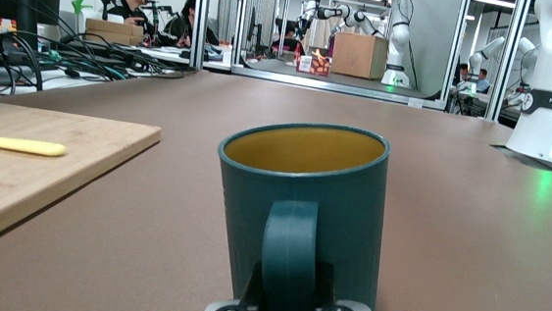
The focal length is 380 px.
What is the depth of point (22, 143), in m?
0.341
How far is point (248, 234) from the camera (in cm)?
14.8
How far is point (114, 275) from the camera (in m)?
0.220
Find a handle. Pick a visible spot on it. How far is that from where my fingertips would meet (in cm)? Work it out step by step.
Where the fingertips would meet: at (292, 285), depth ≈ 16.4 cm
Handle: at (288, 250), depth ≈ 11.9 cm
Ahead = object depth - fingertip depth = 11.9 - 16.4 = -4.5 cm
Right of the fingertips ≈ 0.2 cm
Down from the fingertips ≈ -2.8 cm
Total distance = √(ahead² + right² + down²) = √((-4.5)² + 0.2² + (-2.8)²) = 5.3 cm
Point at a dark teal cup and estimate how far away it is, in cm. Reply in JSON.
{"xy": [304, 185], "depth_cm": 13.5}
